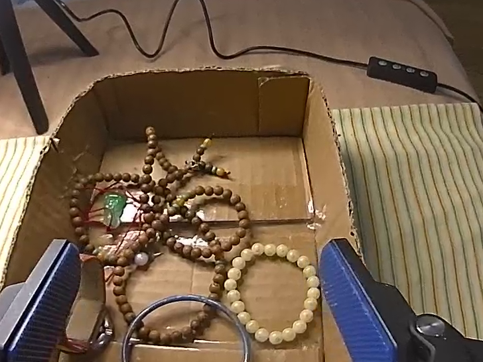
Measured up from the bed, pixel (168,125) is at 2.0 centimetres.
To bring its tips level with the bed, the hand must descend 11.8 centimetres.
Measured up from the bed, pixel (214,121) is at 2.3 centimetres.
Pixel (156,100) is 4.3 centimetres above the bed.
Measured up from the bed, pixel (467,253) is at 0.0 centimetres.
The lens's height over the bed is 23.6 centimetres.
